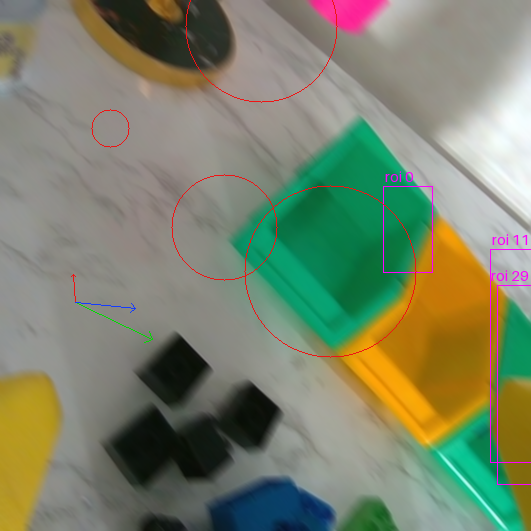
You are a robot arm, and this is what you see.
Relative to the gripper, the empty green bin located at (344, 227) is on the right.
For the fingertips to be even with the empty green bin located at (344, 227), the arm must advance 13.7 inches.
